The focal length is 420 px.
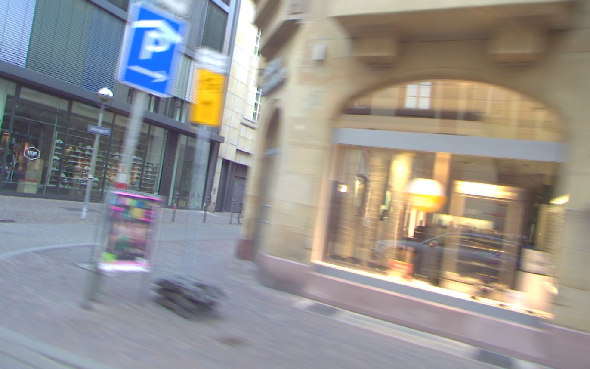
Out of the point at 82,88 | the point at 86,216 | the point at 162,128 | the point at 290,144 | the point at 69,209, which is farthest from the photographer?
the point at 162,128

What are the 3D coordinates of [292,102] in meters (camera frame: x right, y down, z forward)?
(-0.04, -1.28, 6.89)

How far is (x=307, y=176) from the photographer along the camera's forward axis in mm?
6673

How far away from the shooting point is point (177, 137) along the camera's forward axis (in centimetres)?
2119

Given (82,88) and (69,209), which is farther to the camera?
(82,88)

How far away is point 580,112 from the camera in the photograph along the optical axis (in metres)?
5.21

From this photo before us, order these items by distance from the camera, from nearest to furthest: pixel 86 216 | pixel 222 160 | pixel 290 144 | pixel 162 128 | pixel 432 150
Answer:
pixel 432 150
pixel 290 144
pixel 86 216
pixel 162 128
pixel 222 160

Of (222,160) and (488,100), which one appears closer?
(488,100)

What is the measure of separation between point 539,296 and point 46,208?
44.3 feet

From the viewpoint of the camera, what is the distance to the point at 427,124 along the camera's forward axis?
26.4 feet

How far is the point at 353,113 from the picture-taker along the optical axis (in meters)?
9.26

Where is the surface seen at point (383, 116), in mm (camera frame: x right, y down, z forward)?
(1878, -1398, 9142)

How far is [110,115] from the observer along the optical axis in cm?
1784

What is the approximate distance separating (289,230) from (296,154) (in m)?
1.16

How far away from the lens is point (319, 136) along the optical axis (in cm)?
666

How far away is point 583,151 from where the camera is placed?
5.16 m

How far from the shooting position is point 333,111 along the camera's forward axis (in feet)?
21.8

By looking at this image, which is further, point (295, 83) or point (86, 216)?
point (86, 216)

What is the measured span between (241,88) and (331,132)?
19.8 m

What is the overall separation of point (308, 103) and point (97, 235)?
6105 millimetres

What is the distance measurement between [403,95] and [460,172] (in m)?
7.61

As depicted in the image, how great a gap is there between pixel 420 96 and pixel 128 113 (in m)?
13.8

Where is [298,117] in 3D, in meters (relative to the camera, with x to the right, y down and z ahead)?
(0.05, -1.03, 6.85)
